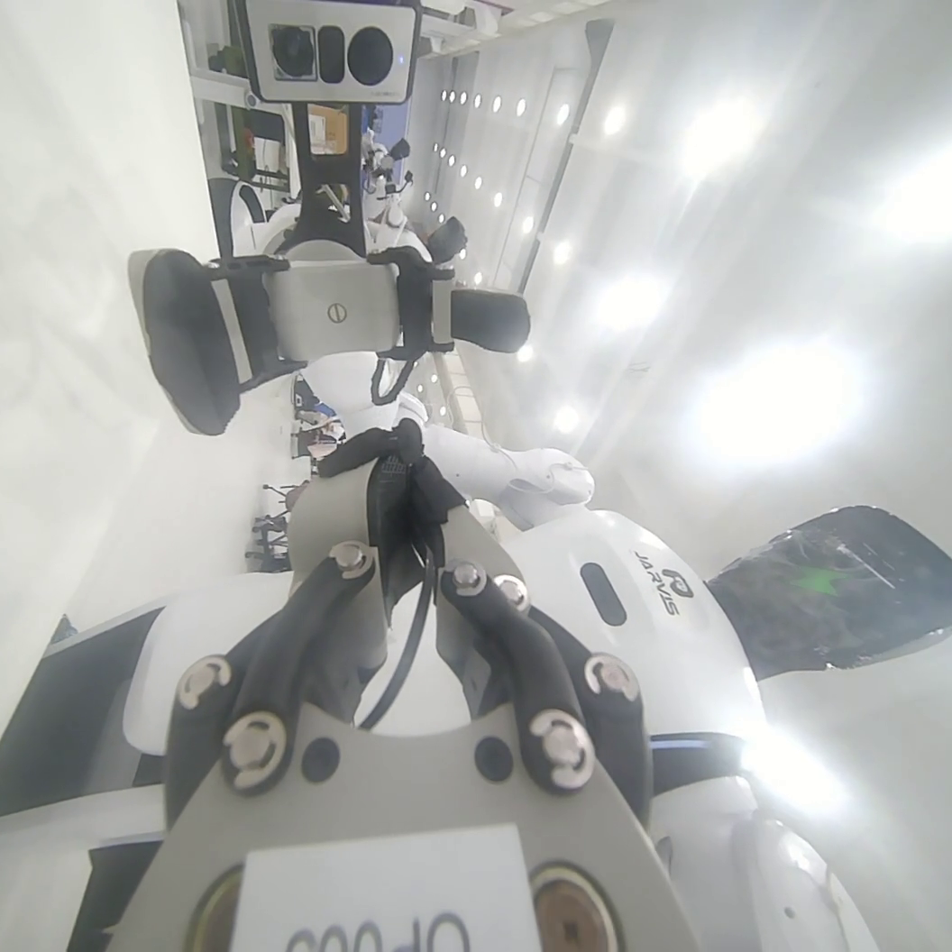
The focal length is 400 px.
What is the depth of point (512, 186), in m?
5.98
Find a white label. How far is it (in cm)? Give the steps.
Position in the image: (453, 891)
Endpoints: (242, 888), (528, 888)
Apparent size = 528 - 242 = 286 px
Real size ≈ 3.2 cm
Distance = focal length * real size / apparent size = 400 * 3.2 / 286 = 4.5 cm
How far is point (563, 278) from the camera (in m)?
5.23
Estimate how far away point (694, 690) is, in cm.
36.2
